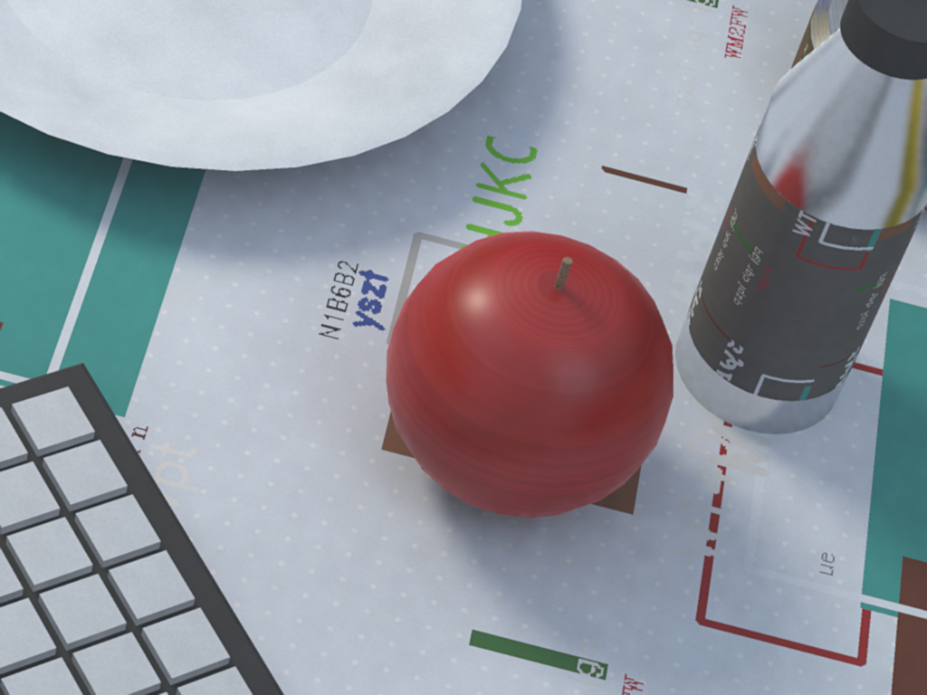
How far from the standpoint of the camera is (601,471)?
0.754 meters

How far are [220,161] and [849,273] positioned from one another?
7.10 inches

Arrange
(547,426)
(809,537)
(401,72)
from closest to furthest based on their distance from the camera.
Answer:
(547,426) → (809,537) → (401,72)

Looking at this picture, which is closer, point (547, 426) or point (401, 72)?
point (547, 426)

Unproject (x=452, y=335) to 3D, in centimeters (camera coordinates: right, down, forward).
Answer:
(-0.3, -0.3, 74.6)

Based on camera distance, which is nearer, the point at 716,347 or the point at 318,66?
the point at 716,347

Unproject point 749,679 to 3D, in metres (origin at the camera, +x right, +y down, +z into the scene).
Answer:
(0.075, 0.087, 0.770)

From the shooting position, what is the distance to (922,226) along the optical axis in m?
0.893

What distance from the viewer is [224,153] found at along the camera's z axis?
2.723ft

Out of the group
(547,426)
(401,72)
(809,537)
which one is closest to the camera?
(547,426)

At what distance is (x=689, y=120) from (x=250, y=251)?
0.505 feet

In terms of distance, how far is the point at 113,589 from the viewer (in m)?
0.732

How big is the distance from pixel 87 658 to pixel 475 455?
0.366 ft

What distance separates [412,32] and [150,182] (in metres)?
0.101

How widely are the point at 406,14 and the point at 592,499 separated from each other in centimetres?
20.0

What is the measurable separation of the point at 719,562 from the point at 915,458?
7.5 centimetres

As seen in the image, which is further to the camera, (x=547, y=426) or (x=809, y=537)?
(x=809, y=537)

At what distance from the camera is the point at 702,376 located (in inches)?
32.39

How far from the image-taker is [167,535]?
0.745 m

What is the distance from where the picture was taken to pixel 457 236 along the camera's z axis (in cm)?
85.2

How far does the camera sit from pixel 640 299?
29.99 inches

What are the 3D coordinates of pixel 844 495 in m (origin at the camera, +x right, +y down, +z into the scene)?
(0.106, 0.041, 0.817)

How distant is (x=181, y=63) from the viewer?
0.870 meters
